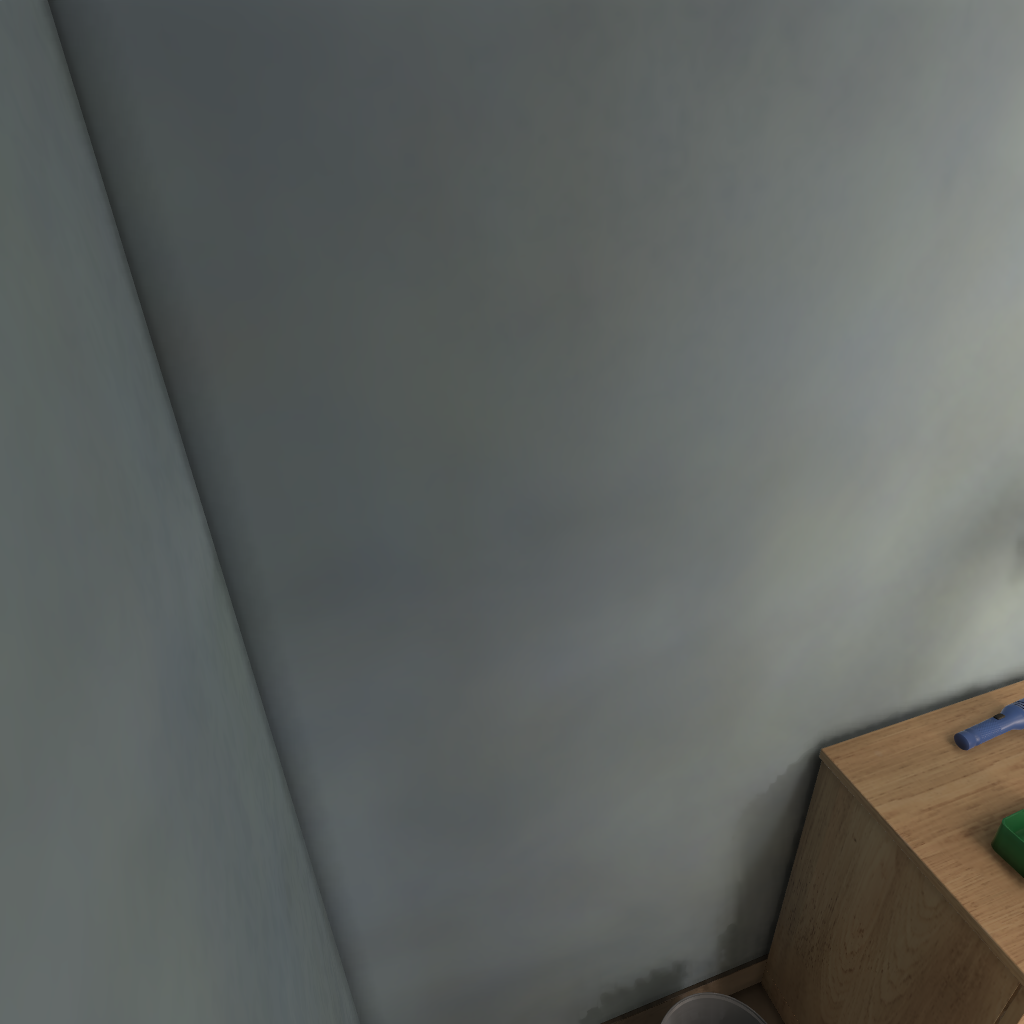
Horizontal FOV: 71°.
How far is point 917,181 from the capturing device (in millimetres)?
768

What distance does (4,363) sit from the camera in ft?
0.912

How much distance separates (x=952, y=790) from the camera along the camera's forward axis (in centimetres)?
115.8

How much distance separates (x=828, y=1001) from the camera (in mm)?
1395

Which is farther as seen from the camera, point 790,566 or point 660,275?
point 790,566

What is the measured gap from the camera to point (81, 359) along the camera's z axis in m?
0.383

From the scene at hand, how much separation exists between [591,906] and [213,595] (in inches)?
38.49

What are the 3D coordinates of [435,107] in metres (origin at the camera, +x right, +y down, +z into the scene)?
(-0.063, -0.332, 0.585)

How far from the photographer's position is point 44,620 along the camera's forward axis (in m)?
0.265

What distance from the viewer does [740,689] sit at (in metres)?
1.103

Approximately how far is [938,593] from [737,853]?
0.611 meters

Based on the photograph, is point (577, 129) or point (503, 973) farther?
point (503, 973)

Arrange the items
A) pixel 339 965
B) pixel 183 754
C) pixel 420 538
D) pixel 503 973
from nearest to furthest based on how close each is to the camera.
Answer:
1. pixel 183 754
2. pixel 420 538
3. pixel 339 965
4. pixel 503 973

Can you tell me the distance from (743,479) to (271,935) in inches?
27.39

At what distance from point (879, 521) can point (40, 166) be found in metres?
1.025

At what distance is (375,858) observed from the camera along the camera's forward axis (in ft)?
3.331

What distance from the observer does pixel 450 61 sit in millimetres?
573

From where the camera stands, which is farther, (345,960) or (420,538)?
(345,960)

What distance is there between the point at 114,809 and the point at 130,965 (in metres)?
0.059

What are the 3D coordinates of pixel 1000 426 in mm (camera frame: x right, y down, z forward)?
(689, -121, 1004)

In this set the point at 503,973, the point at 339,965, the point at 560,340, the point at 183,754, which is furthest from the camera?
the point at 503,973

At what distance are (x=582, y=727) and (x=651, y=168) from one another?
72.6 centimetres

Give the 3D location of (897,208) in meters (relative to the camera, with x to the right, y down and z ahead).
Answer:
(0.420, -0.331, 0.776)
